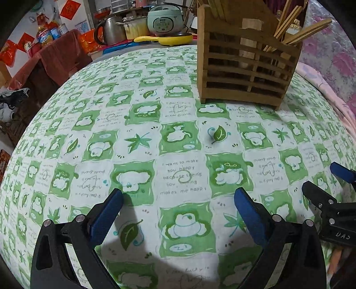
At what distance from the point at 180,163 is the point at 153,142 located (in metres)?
0.039

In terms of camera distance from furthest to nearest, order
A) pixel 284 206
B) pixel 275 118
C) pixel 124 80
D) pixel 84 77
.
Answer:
1. pixel 84 77
2. pixel 124 80
3. pixel 275 118
4. pixel 284 206

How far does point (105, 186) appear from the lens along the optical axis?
11.5 centimetres

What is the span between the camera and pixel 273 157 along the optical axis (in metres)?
0.130

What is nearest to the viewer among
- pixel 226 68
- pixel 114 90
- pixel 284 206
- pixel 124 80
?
pixel 284 206

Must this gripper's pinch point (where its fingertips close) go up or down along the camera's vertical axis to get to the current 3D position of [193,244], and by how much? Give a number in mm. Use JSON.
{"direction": "down", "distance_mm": 37}

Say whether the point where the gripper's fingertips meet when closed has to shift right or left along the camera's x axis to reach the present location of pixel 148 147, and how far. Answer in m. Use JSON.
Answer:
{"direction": "left", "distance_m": 0.031}

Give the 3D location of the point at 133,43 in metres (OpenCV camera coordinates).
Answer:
(-0.242, -0.571, 0.524)

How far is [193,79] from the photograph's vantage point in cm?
22.7

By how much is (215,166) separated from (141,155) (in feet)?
0.244

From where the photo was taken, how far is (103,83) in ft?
0.784

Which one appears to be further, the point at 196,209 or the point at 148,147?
the point at 148,147

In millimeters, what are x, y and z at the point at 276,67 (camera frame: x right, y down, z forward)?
(134, -114, 124)

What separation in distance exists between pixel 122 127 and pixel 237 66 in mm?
165

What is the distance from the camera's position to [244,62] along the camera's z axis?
13.0 cm

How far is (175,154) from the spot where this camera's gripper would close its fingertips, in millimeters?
33

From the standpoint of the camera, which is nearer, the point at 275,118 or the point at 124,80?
the point at 275,118

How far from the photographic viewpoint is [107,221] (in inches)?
2.99

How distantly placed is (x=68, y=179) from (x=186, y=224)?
13.5cm

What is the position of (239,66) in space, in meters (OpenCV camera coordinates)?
(0.076, -0.108, 0.135)

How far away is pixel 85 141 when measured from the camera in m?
0.147

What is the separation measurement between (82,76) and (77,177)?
1.294 ft

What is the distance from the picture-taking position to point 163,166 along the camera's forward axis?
0.418 ft

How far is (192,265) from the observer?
7.8 centimetres

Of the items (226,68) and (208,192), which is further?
(226,68)

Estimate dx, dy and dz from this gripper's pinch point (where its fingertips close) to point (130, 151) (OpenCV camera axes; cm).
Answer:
(-5.1, -3.5, 0.7)
